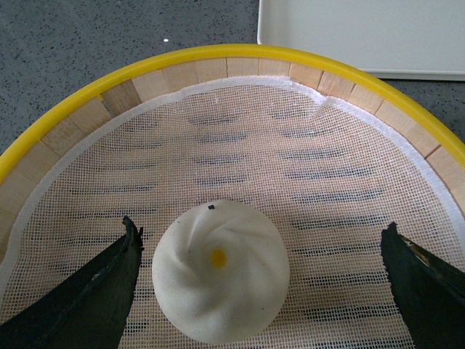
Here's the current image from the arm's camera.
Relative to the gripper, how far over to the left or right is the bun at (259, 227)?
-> 0.002 m to the right
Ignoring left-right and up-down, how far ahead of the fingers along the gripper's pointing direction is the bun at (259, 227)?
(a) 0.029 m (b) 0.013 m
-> (b) 0.013 m
